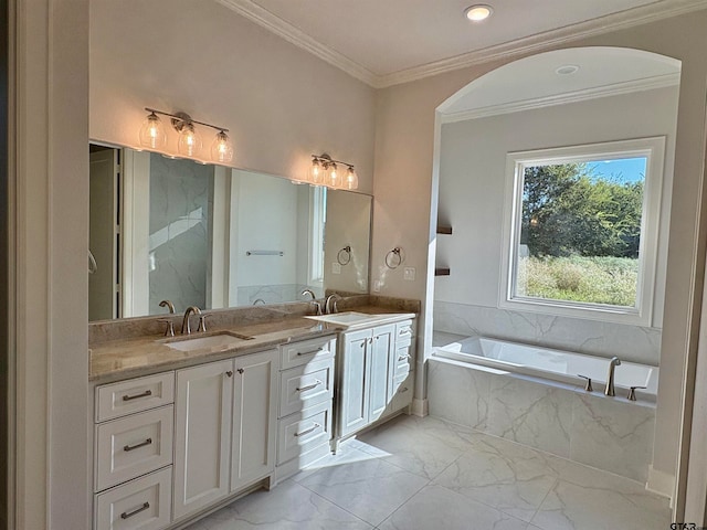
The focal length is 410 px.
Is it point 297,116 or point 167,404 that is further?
point 297,116

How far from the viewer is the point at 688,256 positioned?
230cm

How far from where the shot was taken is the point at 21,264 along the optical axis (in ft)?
4.15

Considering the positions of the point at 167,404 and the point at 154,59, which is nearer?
the point at 167,404

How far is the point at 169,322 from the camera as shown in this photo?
2.30 meters

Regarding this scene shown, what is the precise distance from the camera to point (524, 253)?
4066 millimetres

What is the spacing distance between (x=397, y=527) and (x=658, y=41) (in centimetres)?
308

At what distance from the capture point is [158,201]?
7.52 feet

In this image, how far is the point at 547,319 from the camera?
386cm

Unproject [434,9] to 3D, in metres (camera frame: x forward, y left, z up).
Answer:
(2.45, -0.49, 1.54)

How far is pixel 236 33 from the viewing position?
250cm

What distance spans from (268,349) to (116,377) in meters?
0.77

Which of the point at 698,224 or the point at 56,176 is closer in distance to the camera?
the point at 698,224

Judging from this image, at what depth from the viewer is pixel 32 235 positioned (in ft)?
4.19

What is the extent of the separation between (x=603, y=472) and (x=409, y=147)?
2706 millimetres

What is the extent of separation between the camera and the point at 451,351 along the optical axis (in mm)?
3557

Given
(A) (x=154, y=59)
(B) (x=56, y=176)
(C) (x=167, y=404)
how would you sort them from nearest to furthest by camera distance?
(B) (x=56, y=176) < (C) (x=167, y=404) < (A) (x=154, y=59)

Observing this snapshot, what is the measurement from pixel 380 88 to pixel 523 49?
3.94ft

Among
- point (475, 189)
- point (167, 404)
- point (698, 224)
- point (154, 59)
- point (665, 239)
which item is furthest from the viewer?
point (475, 189)

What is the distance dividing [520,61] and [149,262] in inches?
109

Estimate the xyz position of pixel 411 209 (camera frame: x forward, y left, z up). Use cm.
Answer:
(342, -49, 47)

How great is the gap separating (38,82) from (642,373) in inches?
163

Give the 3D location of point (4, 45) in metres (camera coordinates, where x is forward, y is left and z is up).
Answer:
(1.29, 1.10, 0.69)
